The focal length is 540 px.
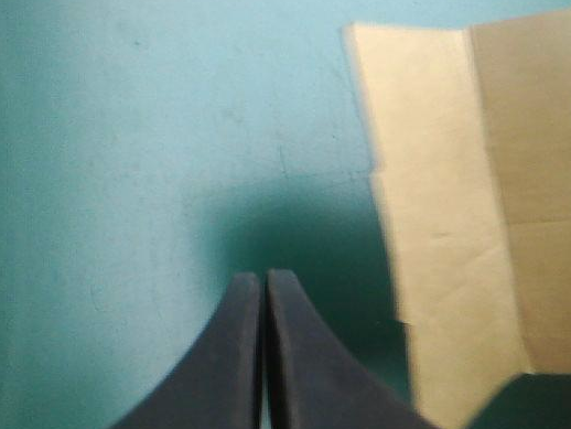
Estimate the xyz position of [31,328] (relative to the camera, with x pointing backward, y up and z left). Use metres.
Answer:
(-0.273, -0.056, 0.126)

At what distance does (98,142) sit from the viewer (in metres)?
0.311

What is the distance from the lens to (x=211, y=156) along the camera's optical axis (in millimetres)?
335

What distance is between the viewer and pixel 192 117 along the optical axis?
1.107 ft

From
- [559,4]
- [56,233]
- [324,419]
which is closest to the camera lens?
[324,419]

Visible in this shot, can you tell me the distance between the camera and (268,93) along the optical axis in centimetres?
36.3

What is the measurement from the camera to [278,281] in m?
0.113

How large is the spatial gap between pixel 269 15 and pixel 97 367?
0.256 metres

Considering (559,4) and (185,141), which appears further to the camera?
(559,4)

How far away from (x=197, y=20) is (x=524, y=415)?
328 mm

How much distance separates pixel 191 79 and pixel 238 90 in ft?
0.106

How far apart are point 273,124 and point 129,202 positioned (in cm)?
10.9

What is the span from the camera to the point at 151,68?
1.104ft

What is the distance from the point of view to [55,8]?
0.324 meters

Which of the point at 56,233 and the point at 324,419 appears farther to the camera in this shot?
the point at 56,233

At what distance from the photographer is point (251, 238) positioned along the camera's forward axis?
33.0 cm

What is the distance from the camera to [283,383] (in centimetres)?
8.2

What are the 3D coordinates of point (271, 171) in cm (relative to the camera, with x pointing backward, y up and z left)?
(-34.7, 2.8, 0.9)

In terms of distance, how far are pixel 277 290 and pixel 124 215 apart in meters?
0.218

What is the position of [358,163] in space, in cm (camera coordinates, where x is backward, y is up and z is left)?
(-37.3, 3.5, -5.0)

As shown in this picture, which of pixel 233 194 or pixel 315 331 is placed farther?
pixel 233 194

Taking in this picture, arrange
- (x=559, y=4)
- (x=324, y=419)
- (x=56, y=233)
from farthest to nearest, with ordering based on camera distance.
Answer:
1. (x=559, y=4)
2. (x=56, y=233)
3. (x=324, y=419)

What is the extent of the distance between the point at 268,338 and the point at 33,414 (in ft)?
0.686
